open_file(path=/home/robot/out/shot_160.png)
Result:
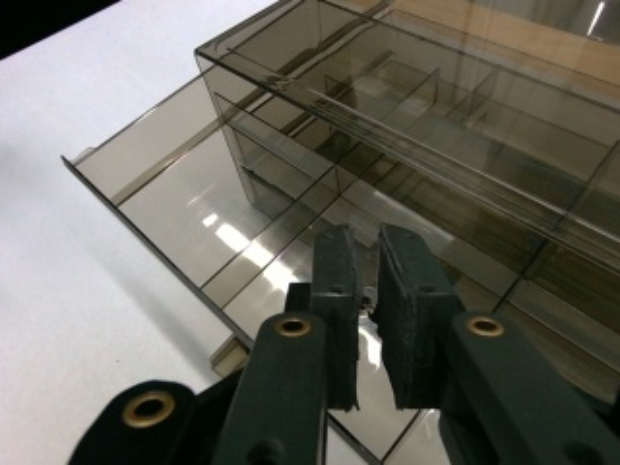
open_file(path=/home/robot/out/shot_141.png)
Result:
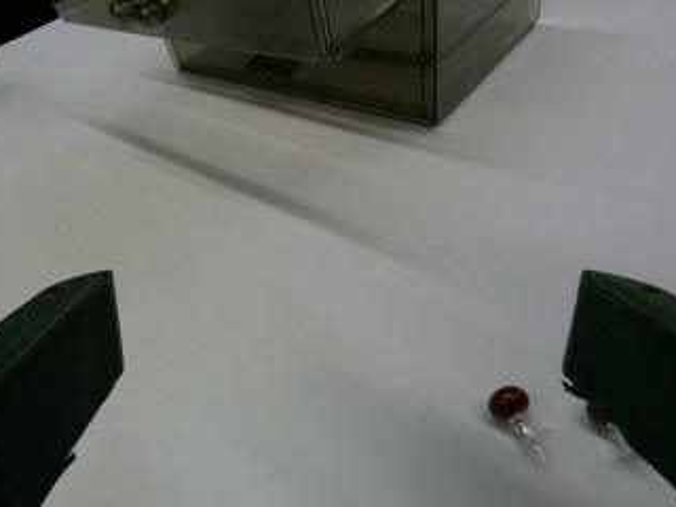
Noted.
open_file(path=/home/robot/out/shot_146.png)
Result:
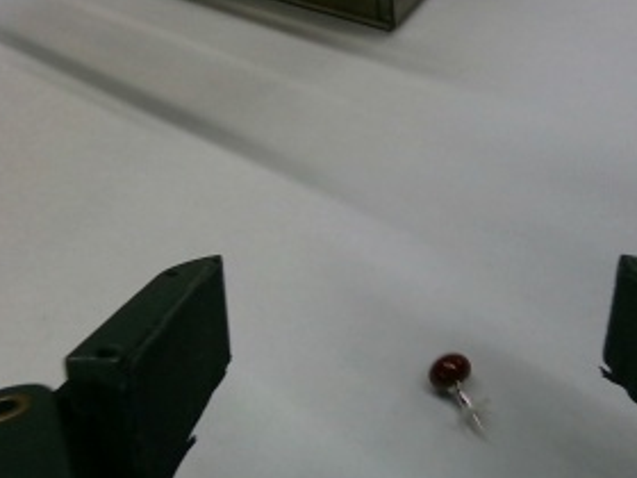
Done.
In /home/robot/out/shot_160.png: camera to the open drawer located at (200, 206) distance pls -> Roughly 27.0 centimetres
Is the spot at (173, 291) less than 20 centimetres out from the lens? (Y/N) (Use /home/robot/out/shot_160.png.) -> N
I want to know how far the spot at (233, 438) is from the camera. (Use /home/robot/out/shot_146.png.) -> Roughly 13.6 centimetres
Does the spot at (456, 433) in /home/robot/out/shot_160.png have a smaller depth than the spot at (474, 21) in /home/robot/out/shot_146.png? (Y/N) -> Y
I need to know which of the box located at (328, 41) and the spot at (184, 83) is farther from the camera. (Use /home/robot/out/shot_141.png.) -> The spot at (184, 83)
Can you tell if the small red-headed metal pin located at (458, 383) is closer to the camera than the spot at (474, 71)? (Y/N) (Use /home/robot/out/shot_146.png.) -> Y
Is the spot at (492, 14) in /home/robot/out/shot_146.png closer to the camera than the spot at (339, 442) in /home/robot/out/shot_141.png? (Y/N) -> N
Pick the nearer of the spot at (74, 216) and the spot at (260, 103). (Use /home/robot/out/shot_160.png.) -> The spot at (260, 103)
